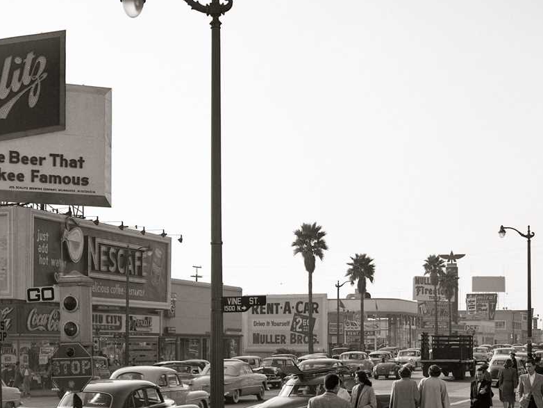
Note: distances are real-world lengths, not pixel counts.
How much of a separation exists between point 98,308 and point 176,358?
13.1 meters

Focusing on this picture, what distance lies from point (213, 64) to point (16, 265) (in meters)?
31.8

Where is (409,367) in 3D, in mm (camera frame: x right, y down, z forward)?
(2592, 3071, 17690)

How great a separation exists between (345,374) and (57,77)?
22.2 m

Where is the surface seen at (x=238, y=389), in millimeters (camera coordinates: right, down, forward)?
(-1195, 6713, 33938)

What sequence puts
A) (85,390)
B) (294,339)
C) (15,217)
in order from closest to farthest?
(85,390) → (15,217) → (294,339)

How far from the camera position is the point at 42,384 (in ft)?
145

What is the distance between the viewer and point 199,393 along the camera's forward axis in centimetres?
2641

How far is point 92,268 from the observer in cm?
4935

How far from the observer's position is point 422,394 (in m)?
16.5

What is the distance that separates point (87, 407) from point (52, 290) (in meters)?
4.86

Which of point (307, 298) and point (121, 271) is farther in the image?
point (307, 298)

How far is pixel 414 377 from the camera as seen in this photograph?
2107 inches

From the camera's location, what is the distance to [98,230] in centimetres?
5039

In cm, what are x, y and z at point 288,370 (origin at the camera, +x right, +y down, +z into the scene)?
(80, 780, 4410)

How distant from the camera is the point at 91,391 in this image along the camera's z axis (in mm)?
18593

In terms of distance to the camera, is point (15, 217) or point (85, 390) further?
point (15, 217)

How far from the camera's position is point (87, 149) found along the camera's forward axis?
165 feet

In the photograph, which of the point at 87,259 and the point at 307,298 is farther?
the point at 307,298

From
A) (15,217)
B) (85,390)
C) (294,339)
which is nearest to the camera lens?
(85,390)

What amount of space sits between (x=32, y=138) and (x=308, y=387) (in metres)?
30.7

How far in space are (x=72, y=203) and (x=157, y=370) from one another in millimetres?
26240

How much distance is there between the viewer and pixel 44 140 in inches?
1933
